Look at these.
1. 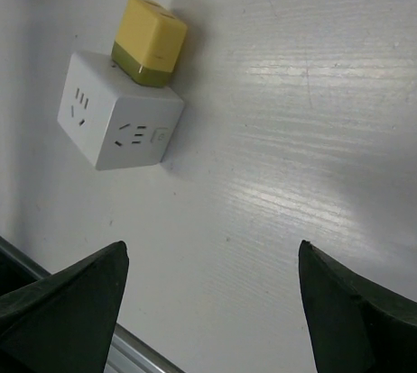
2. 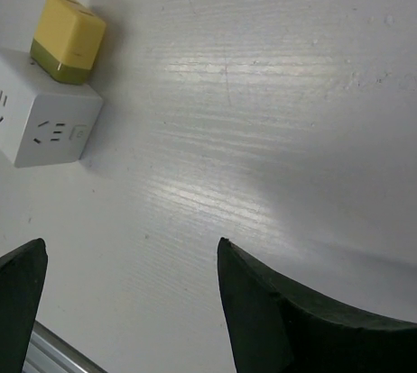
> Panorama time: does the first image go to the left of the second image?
yes
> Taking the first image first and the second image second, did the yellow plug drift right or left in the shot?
left
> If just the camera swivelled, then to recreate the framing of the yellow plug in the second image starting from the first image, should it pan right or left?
right
